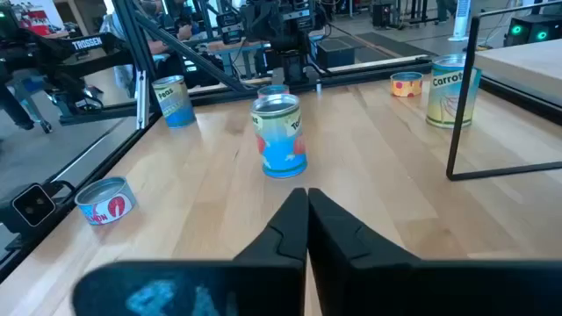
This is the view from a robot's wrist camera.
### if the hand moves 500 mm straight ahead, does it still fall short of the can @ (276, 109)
nope

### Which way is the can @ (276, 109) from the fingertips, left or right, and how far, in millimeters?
Close to 16 mm to the left.

